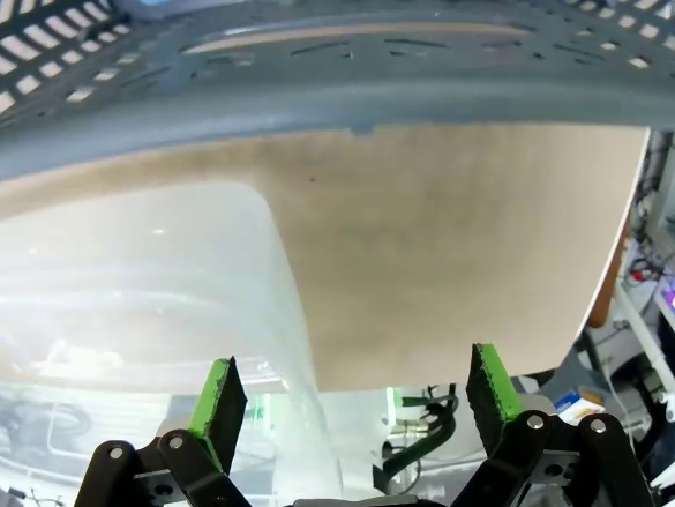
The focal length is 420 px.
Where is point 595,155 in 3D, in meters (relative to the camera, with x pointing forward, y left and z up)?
(0.187, -0.135, 0.052)

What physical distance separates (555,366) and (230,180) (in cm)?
27.9

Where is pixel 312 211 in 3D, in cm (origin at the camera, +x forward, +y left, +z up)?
(20.9, 1.3, 2.1)

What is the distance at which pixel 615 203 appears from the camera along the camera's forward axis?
0.205 meters

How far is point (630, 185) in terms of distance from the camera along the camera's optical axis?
197mm

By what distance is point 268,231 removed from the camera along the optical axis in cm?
21.6

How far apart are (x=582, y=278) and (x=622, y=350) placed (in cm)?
198.5

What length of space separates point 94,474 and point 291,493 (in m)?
0.308

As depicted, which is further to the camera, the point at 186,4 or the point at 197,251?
the point at 197,251

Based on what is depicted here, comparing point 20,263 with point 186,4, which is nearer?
point 186,4

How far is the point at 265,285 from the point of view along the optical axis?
0.238 meters

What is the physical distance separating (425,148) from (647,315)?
1.971 metres

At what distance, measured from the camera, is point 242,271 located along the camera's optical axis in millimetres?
232

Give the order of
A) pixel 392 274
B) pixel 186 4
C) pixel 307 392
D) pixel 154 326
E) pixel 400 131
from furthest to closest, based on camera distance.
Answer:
pixel 307 392 > pixel 154 326 > pixel 392 274 > pixel 400 131 > pixel 186 4

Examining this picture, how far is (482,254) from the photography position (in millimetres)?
227

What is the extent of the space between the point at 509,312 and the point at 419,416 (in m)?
0.288

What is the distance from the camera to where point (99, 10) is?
0.138 meters

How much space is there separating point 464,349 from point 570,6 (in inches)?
8.82

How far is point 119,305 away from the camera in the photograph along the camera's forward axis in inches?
9.75

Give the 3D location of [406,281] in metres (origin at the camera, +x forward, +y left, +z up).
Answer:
(0.238, -0.040, -0.016)

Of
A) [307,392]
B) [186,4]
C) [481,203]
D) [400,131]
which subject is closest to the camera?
[186,4]

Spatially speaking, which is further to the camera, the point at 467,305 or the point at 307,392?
the point at 307,392

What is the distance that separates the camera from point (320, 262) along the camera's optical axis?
22.9 cm
